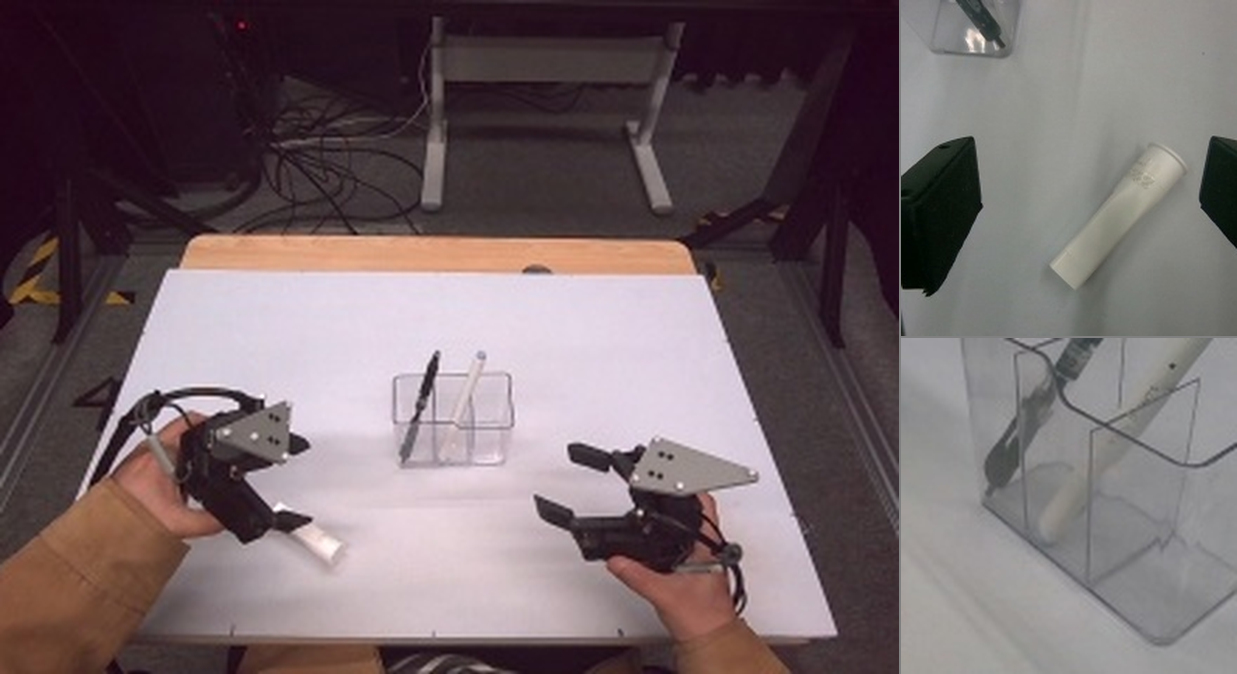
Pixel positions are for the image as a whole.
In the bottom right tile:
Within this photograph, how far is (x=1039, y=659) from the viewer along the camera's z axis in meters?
0.223

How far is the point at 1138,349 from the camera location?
9.75 inches

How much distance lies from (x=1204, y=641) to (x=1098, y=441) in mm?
93

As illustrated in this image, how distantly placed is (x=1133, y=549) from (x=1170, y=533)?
22mm

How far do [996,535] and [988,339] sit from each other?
0.324 feet

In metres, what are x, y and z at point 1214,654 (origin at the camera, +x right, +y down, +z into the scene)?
(0.056, 0.057, 0.228)

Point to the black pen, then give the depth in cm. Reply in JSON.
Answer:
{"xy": [1080, 349], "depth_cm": 23.8}

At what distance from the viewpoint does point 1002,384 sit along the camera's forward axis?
230 mm

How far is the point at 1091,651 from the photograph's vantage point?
0.227m

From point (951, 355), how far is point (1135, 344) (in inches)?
9.39

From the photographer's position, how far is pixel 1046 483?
237 mm

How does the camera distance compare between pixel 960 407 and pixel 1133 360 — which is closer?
pixel 1133 360

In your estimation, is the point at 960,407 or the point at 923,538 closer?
the point at 923,538

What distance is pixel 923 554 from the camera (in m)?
0.268

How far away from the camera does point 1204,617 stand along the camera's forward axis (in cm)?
24.1

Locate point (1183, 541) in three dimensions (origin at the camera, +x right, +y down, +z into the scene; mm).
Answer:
(37, 12, 194)

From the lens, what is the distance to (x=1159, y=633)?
22.6 cm
